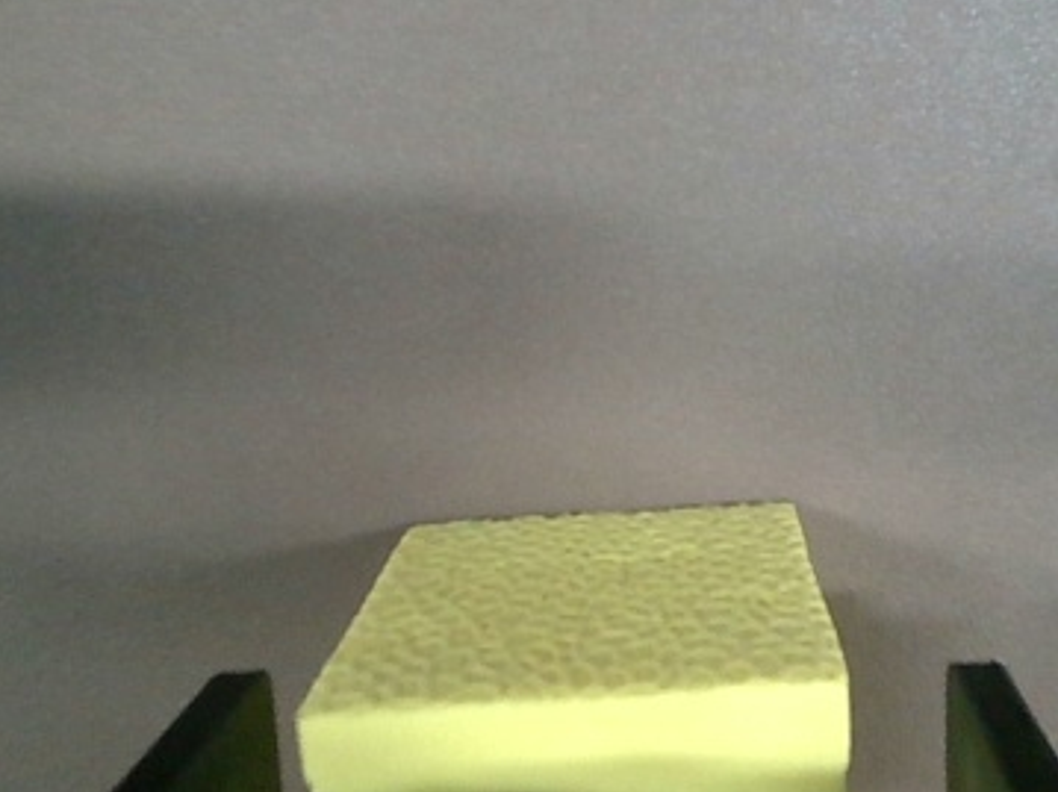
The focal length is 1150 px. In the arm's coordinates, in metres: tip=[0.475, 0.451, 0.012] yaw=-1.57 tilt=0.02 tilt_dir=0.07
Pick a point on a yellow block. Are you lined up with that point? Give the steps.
Yellow block: at (582, 734)
Going straight down, the gripper lands at: (615, 681)
Gap right in the image ≈ -0.001 m
Gap up in the image ≈ 0.014 m (measured parallel to the ground, though from here the point appears below the landing spot)
Image right, in the arm's axes = (cos(yaw), sin(yaw)) = (cos(-1.57), sin(-1.57)) = (0.001, -1.000)
Image up, in the arm's axes = (-sin(yaw), cos(yaw)) = (1.000, 0.001)
Move = gap right × image right + gap up × image up = -0.001 × (0.001, -1.000) + 0.014 × (1.000, 0.001) = (0.014, 0.001) m
New position = tip + move = (0.475, 0.451) + (0.014, 0.001) = (0.489, 0.452) m
Distance to move = √(0.014² + 0.001²) = 0.014 m
Lined up (within 0.02 m)? 0.014 < 0.02, so yes
